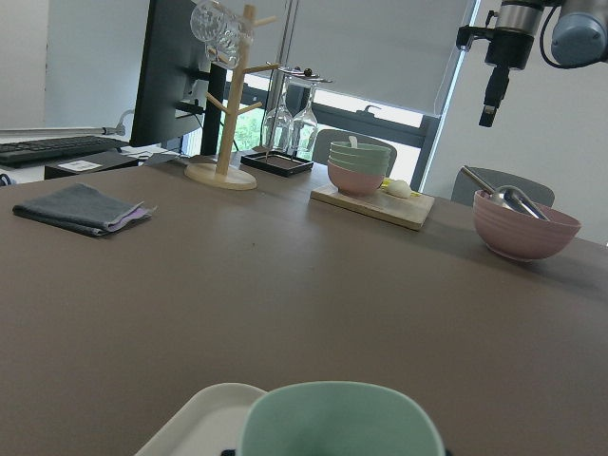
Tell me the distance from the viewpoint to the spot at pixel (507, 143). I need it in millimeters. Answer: Looks like 2020 millimeters.
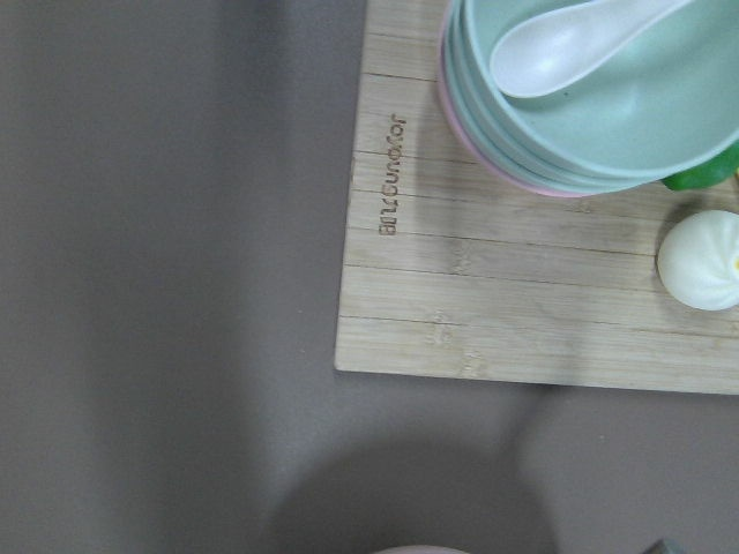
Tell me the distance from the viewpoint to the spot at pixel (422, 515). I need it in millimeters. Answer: Looks like 345 millimeters.
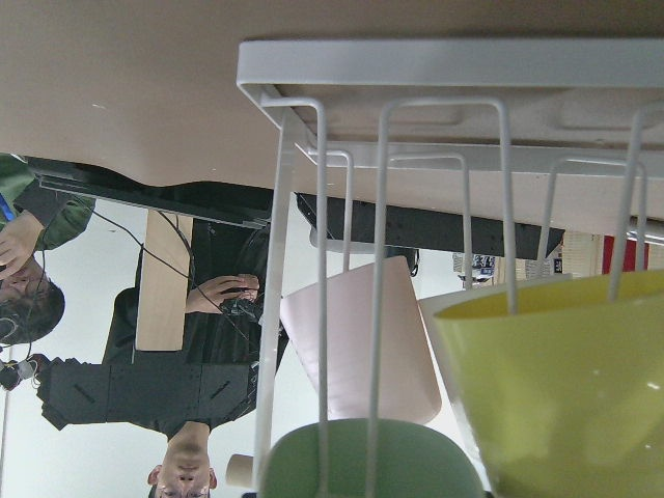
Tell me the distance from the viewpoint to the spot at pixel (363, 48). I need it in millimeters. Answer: Looks like 159 millimeters.
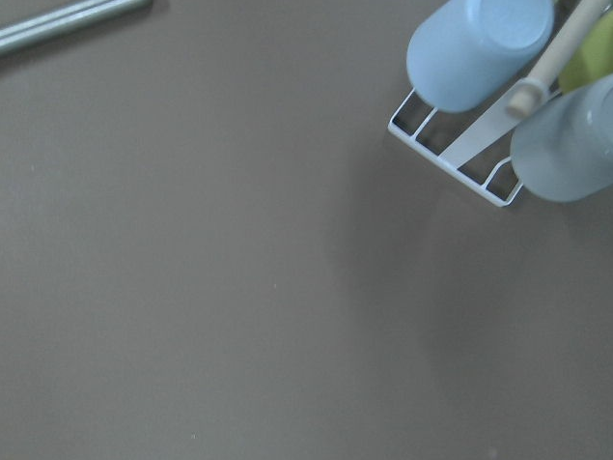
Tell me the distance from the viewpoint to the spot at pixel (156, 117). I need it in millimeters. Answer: Looks like 439 millimeters.
